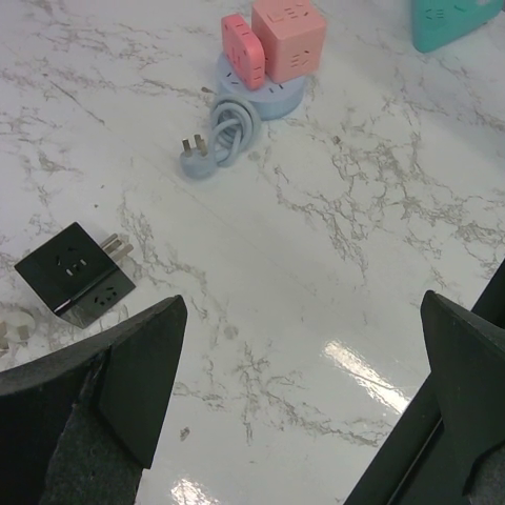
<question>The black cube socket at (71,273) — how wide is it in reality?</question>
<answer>82 mm.</answer>
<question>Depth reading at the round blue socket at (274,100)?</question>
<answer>451 mm.</answer>
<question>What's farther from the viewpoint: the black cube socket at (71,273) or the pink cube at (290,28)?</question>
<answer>The pink cube.</answer>
